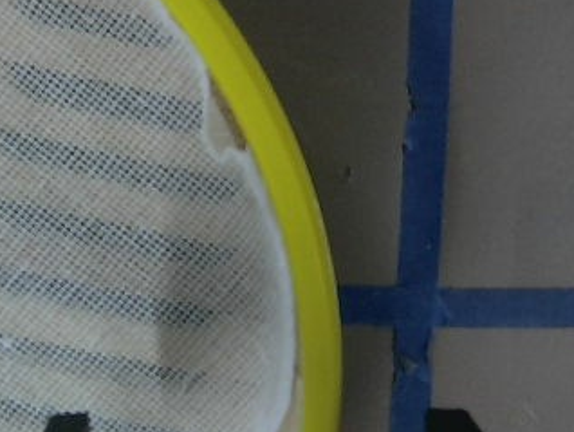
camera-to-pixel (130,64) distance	159 mm
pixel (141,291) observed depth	172 mm
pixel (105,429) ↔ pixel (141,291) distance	31 mm
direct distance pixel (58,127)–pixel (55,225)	20 mm
